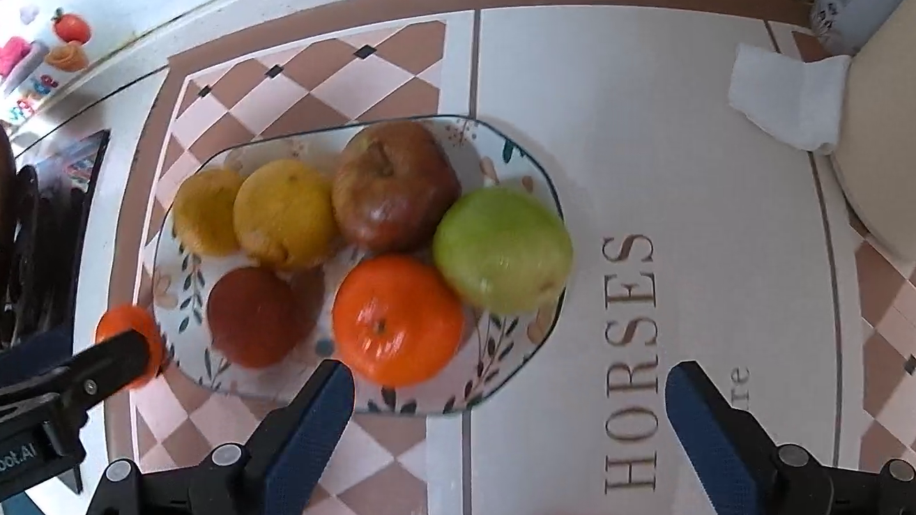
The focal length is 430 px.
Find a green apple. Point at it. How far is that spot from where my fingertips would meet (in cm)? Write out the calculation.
Where the fingertips would meet: at (511, 366), depth ≈ 12.9 cm
Green apple: at (505, 249), depth ≈ 16.9 cm
Forward = object depth - fingertip depth = 16.9 - 12.9 = 4.0 cm
Right of the fingertips ≈ -0.2 cm
Down from the fingertips ≈ -3.6 cm
Straight-line distance = sqrt(forward^2 + right^2 + down^2) = sqrt(4.0^2 + (-0.2)^2 + (-3.6)^2) = 5.4 cm
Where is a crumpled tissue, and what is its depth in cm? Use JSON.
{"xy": [787, 99], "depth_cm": 23.1}
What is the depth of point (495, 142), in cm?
22.3
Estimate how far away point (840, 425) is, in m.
0.190
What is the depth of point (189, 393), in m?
0.234
